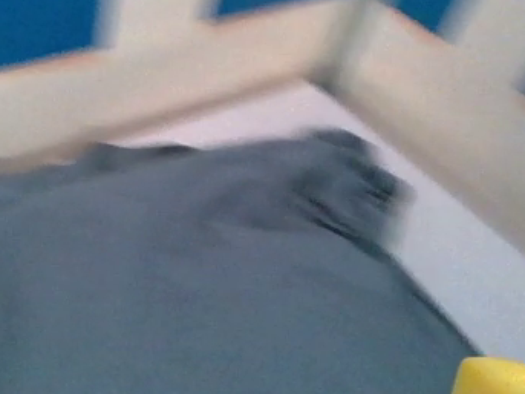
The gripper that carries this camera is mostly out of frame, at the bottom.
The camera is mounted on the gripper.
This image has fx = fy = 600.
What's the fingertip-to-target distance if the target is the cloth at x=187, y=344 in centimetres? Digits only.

43.0

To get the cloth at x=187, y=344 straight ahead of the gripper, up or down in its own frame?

down

